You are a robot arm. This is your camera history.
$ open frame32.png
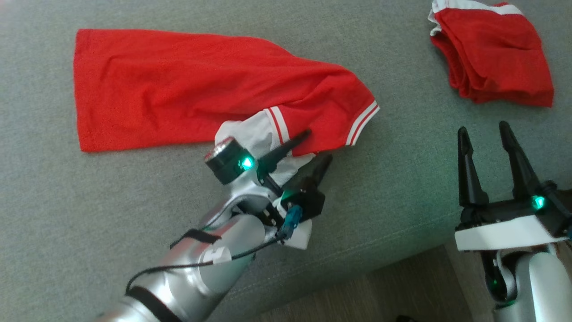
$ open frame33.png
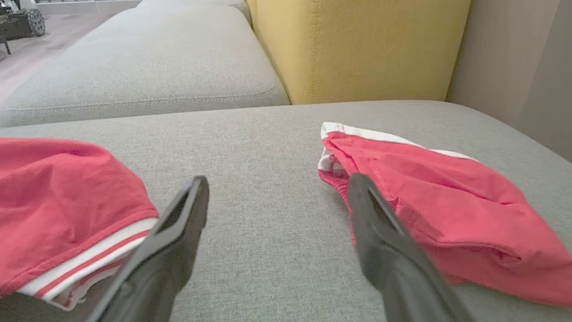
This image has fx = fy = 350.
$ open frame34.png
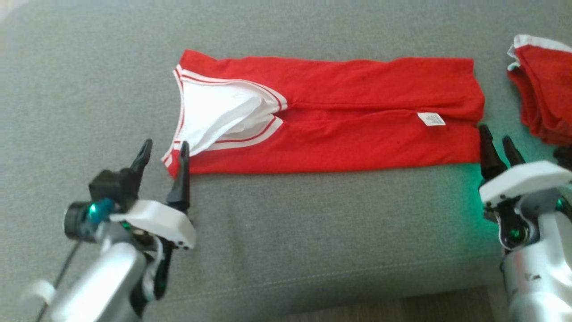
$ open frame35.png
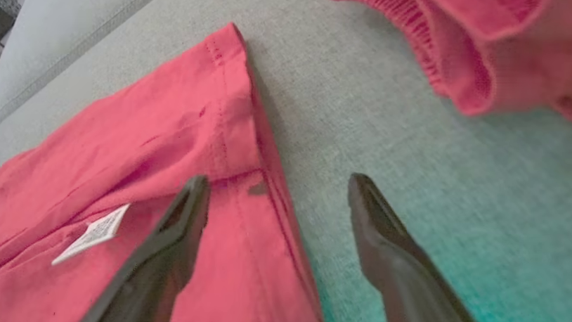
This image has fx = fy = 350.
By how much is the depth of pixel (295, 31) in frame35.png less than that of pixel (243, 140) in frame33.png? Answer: 21.9 cm
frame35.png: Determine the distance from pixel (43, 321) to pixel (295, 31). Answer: about 17.8 cm
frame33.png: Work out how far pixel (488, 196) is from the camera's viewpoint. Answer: about 28.6 cm
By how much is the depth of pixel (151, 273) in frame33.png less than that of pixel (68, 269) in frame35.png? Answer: 8.2 cm
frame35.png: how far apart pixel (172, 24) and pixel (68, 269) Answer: about 17.5 cm
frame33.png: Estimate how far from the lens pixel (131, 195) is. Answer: about 20.8 cm
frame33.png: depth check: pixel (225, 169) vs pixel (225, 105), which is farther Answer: pixel (225, 105)
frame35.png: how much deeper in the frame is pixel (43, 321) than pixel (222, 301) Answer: about 3.0 cm
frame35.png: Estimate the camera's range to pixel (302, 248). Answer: about 11.9 cm
